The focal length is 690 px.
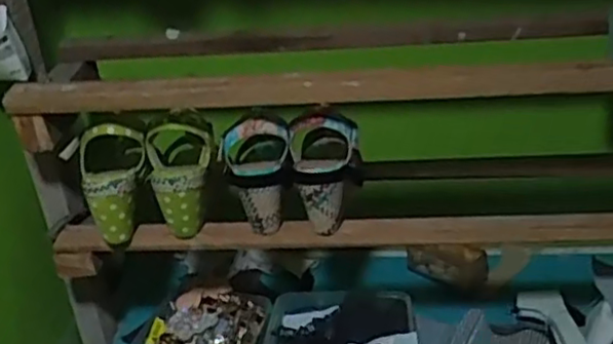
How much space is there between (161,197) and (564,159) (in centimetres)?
58.4

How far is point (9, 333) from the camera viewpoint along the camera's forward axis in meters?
0.893

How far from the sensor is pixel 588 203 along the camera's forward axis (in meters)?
1.059

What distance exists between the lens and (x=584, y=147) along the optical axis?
1.039 m

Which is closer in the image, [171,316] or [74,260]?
[74,260]

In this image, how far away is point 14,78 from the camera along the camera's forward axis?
2.668 feet

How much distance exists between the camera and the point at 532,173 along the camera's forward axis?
1007 mm

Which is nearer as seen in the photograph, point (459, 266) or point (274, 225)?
point (274, 225)

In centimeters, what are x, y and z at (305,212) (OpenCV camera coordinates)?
(-0.1, 4.9, 84.6)

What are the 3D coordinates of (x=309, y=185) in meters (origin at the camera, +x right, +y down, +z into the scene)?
(0.004, 0.015, 0.798)

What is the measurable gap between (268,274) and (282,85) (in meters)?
0.518

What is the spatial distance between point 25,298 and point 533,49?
0.745 meters

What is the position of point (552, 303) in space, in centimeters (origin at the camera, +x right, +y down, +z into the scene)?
(36.2, 19.3, 101.7)

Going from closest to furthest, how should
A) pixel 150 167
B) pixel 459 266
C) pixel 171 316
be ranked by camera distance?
pixel 150 167 → pixel 171 316 → pixel 459 266

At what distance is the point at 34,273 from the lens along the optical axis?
37.72 inches

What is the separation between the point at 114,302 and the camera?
1131mm

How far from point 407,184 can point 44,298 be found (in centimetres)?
54.1

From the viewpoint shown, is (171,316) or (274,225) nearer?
(274,225)

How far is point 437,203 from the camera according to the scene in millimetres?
1080

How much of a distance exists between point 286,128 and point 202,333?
341 mm

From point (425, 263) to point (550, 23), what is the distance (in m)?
0.435

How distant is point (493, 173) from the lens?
3.299 ft

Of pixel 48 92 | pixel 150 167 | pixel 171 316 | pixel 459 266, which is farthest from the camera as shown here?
pixel 459 266
